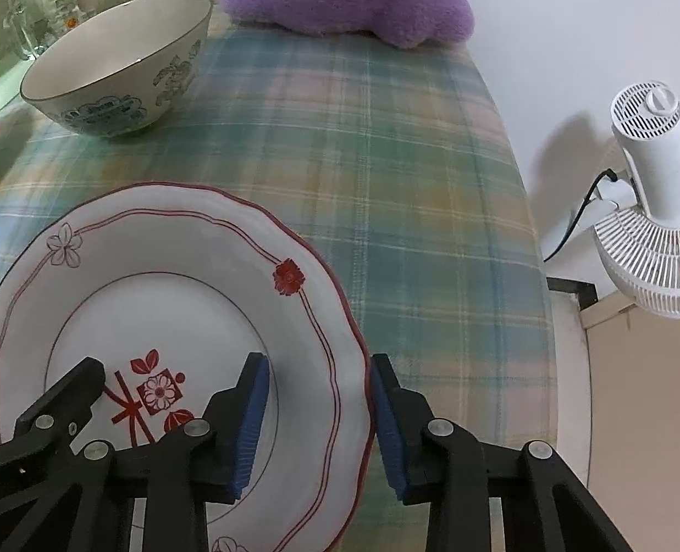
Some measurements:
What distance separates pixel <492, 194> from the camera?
Estimated at 18.3 cm.
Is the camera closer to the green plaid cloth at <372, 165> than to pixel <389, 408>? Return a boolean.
false
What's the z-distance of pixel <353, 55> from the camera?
Approximately 22.9 cm.
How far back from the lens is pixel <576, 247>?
Pixel <576, 247> sits about 71.4 cm away.
